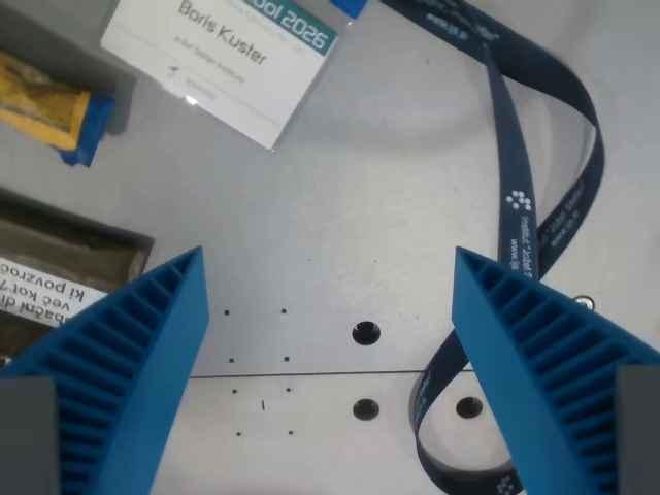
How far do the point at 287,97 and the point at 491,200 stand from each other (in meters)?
0.13

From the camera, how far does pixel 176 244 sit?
372mm

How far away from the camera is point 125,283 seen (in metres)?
0.37

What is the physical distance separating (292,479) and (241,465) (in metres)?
0.04

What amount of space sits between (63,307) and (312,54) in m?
0.21

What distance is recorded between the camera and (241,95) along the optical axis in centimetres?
33.5

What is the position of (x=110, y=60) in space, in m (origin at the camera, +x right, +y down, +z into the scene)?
(-0.116, -0.101, 0.327)

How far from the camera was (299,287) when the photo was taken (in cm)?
38.5

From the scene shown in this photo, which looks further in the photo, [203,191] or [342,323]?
[342,323]

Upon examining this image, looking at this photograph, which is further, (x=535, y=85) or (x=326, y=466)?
(x=326, y=466)

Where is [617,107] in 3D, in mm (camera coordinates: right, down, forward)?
(153, -79, 340)

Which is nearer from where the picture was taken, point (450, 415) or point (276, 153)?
point (276, 153)

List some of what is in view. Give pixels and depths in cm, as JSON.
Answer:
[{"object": "grey metal table", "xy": [340, 186], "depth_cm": 35.7}, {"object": "small bag", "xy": [62, 116], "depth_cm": 31.0}, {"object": "white printed label", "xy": [46, 294], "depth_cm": 37.9}, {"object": "white name badge", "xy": [222, 57], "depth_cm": 32.7}]

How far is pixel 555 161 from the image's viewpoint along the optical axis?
352 mm

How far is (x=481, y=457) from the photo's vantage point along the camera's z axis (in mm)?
442

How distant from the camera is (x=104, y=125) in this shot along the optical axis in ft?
1.06

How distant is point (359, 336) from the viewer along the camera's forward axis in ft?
1.31

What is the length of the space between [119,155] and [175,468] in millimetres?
228
